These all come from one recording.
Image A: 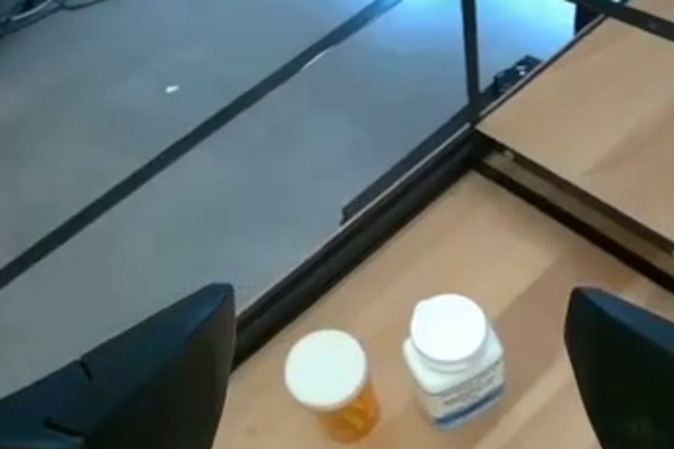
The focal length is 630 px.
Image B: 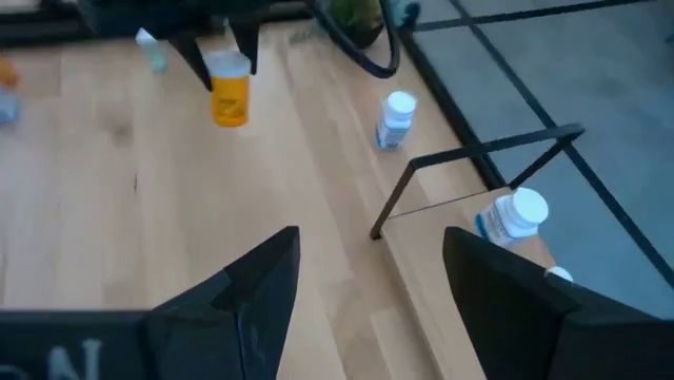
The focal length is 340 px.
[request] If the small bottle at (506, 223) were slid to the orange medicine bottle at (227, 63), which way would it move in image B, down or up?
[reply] up
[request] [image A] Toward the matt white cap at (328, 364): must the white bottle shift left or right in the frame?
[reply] left
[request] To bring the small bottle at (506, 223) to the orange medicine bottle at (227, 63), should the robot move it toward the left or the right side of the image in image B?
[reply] left
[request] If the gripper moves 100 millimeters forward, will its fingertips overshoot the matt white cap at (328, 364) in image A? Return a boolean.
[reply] false
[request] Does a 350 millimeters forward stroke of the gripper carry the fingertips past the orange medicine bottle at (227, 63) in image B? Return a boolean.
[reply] true
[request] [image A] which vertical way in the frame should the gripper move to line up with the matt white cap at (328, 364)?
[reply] down
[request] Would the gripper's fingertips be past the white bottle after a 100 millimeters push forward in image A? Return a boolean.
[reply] false
